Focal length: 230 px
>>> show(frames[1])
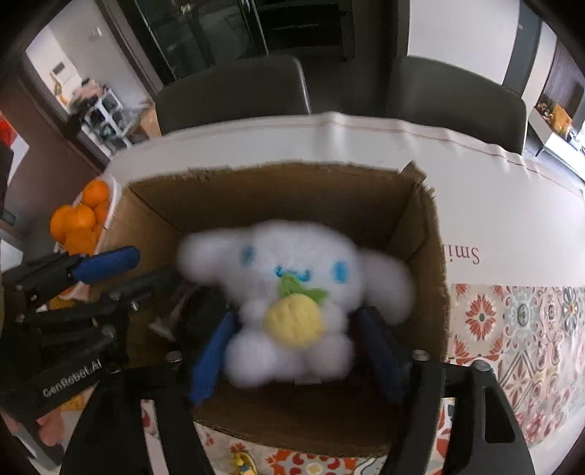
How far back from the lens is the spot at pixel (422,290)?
Approx. 11.0 centimeters
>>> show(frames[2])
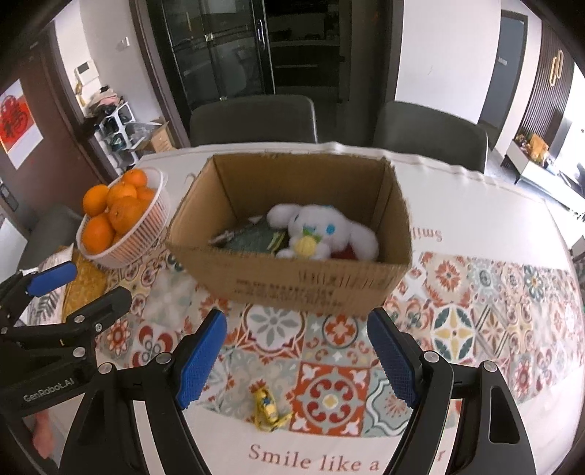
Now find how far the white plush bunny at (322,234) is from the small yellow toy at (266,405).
Approx. 21.6 centimeters
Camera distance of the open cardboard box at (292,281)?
Approx. 21.1 centimeters
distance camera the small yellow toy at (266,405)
Approx. 22.0 centimeters
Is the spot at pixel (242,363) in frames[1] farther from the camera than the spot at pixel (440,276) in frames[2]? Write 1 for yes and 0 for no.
0
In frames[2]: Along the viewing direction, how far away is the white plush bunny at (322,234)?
Approx. 25.4 centimeters
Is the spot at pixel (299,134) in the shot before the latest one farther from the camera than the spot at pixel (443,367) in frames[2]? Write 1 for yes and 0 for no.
1
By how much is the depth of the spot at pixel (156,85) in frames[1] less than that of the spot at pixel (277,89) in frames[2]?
153.6 centimeters
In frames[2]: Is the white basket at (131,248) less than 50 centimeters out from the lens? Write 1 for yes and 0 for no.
1
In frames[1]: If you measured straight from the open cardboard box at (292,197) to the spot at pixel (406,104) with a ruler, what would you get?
Approx. 37.5 centimeters
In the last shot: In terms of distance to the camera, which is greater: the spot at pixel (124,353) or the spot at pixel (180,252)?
The spot at pixel (124,353)
